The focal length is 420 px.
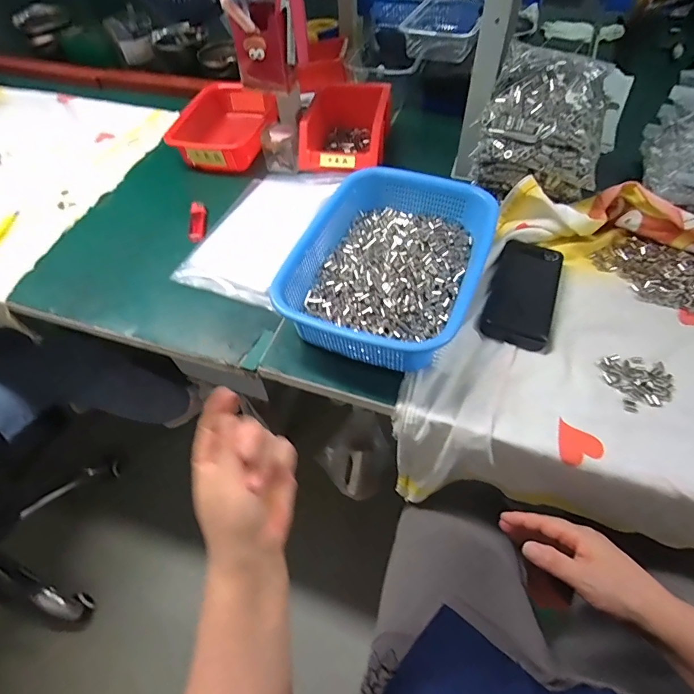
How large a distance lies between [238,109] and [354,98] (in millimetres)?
239

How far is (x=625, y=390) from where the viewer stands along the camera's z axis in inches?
17.51

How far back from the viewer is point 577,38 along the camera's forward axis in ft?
3.198

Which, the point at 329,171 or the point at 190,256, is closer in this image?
the point at 190,256

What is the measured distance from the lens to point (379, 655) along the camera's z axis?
456 millimetres

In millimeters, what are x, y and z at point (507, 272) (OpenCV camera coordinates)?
(201, -93, 525)

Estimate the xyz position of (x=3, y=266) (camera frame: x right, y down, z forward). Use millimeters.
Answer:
(-498, -117, 606)

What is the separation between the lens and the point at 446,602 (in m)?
0.452

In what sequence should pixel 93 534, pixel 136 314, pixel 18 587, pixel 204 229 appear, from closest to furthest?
pixel 136 314 → pixel 204 229 → pixel 18 587 → pixel 93 534

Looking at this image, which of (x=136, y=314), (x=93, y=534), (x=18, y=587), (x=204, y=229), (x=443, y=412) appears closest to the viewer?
(x=443, y=412)

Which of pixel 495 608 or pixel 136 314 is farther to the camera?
pixel 136 314

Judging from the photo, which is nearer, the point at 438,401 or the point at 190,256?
the point at 438,401

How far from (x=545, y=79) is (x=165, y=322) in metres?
0.597

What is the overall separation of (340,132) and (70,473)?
1073 mm

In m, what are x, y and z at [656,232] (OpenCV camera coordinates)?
(0.408, -0.151, 0.552)

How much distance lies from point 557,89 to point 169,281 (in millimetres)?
576

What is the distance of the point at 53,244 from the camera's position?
636 millimetres

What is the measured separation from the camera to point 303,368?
0.484 m

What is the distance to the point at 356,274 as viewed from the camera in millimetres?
509

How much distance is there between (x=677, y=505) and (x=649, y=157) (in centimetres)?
53.0

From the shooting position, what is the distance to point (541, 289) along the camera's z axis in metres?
0.505

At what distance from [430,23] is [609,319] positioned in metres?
0.731

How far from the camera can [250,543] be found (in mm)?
299
